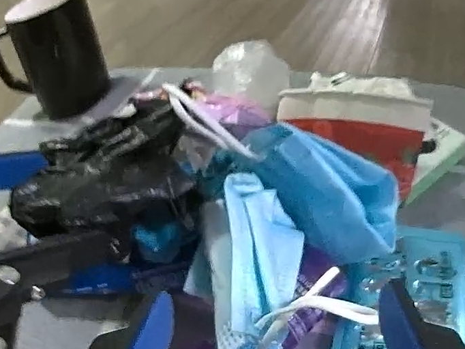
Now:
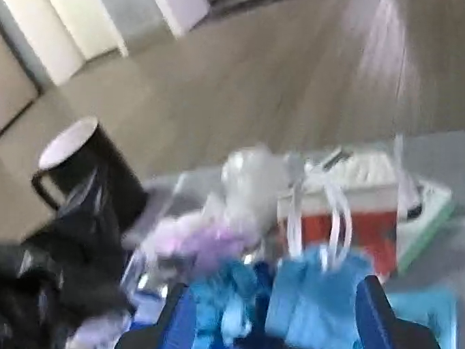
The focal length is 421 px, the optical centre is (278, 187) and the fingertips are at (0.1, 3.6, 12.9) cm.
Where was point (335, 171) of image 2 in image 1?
[347, 85]
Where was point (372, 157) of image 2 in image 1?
[388, 81]
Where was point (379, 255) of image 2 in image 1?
[397, 174]
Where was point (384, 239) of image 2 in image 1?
[404, 160]
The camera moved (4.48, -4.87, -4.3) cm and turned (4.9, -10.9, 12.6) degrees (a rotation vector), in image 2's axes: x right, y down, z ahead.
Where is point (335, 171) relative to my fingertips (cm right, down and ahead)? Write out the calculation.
Same point in image 1: (347, 85)
Lens distortion: small
Corrected for the turn = (347, 85) rotated by (-4.9, 10.9, -12.6) degrees = (409, 97)
Disparity in x = 409 - 335 = 74 px
Pixels from centre = 409 - 278 = 131 px
Depth = (focal length * move right - pixels from centre * move ahead) / disparity = (421 * 4.48 - 131 * (-4.3)) / 74 = (1886.08 - (-563.3)) / 74 = 2449.38 / 74 = 33.1 cm
Right of the camera = (x - centre x) * depth / focal length = (335 - 278) * 33.1 / 421 = 4.5 cm
Down from the camera = (y - centre y) * depth / focal length = (171 - 187) * 33.1 / 421 = -1.3 cm
From the fingertips = (right, down, depth) - fingertips = (4.5, -1.3, 33.1) - (0.1, 3.6, 12.9) = (4.4, -4.9, 20.2) cm
Between the fingers? no
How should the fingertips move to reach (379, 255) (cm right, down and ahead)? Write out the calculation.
Same point in image 1: (397, 174)
Lens distortion: small
Corrected for the turn = (397, 174) rotated by (-4.9, 10.9, -12.6) degrees = (486, 173)
Disparity in x = 486 - 379 = 107 px
Pixels from centre = 486 - 278 = 208 px
Depth = (focal length * move right - pixels from centre * move ahead) / disparity = (421 * 4.48 - 208 * (-4.3)) / 107 = (1886.08 - (-894.4)) / 107 = 2780.48 / 107 = 26.0 cm
Right of the camera: about 6.4 cm
Down from the camera: about 4.3 cm
From the fingertips = (right, down, depth) - fingertips = (6.4, 4.3, 26.0) - (0.1, 3.6, 12.9) = (6.3, 0.7, 13.1) cm
Between the fingers? no
